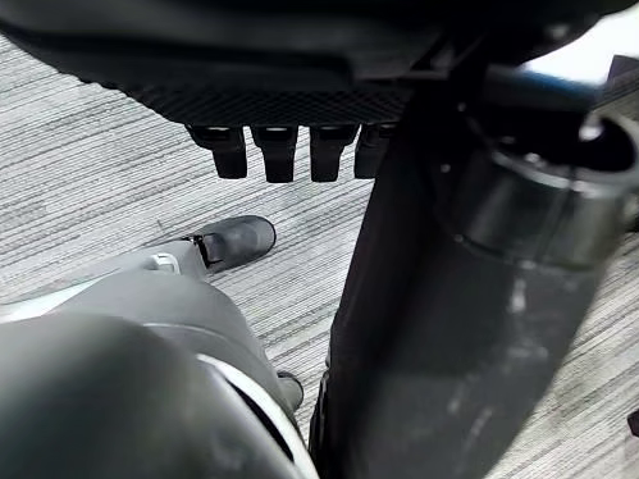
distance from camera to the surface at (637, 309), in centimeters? Looking through the camera, the surface at (637, 309) is about 76.0cm away.
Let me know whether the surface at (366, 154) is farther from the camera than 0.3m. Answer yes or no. No.
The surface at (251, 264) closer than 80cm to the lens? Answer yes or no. Yes.
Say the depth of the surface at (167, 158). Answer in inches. The distance from the camera to the surface at (167, 158) is 21.2in.
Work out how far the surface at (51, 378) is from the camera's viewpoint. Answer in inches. Relative to the camera, the surface at (51, 378) sits at a depth of 2.8in.
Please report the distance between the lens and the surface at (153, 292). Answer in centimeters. The surface at (153, 292) appears at a camera distance of 20.6cm.
